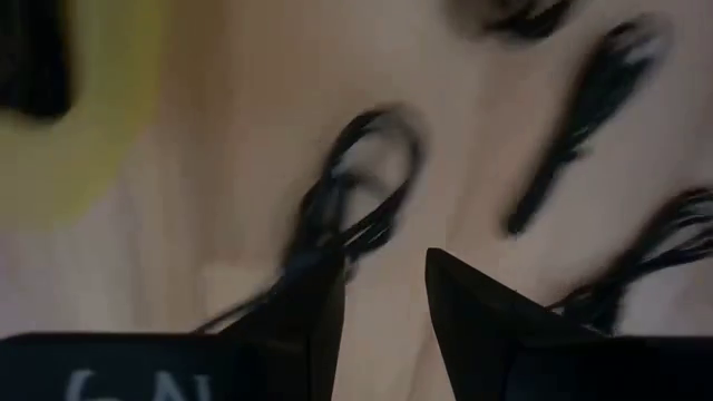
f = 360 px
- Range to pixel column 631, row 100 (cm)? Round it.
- Pixel column 631, row 100 sits about 18 cm away.
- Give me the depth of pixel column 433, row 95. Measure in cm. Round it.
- I'd say 16 cm.
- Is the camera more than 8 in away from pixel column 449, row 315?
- no
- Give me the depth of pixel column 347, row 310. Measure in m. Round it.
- About 0.22 m from the camera.
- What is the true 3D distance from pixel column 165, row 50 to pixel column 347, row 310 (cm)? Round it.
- Looks like 17 cm.
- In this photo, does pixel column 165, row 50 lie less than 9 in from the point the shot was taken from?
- yes
